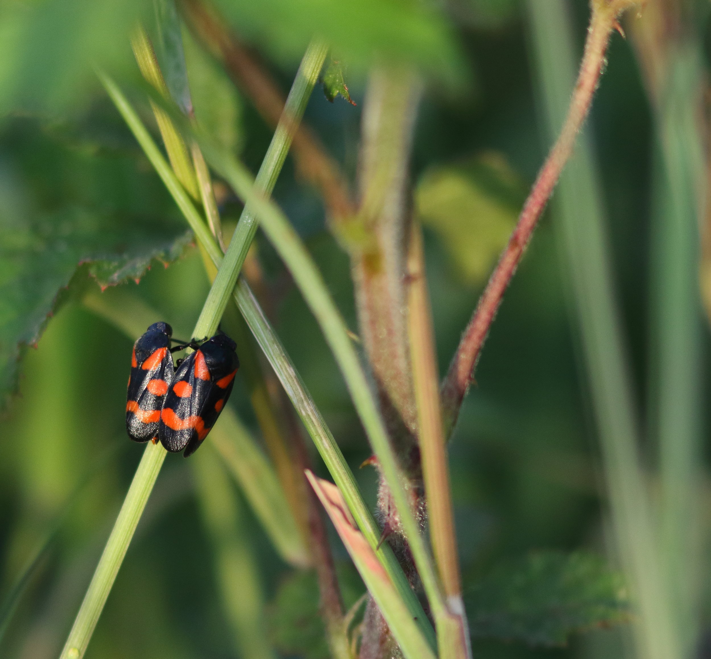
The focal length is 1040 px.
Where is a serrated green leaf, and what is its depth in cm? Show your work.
Pixel: (547, 598)
Edges: (467, 608), (623, 588)
Apparent span = sqrt((623 - 467)**2 + (608 - 588)**2) = 157 px
Actual span ~ 1.4 cm
Depth = focal length * actual span / apparent span = 1040 * 1.4 / 157 = 9.3 cm
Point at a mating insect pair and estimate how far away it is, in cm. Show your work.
Pixel: (178, 388)
Edges: (147, 440), (218, 334)
Apparent span = sqrt((218 - 147)**2 + (440 - 334)**2) = 128 px
Actual span ~ 1.3 cm
Depth = focal length * actual span / apparent span = 1040 * 1.3 / 128 = 10.6 cm
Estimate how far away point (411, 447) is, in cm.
7.3
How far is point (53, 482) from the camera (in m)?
0.140
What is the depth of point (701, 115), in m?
0.113
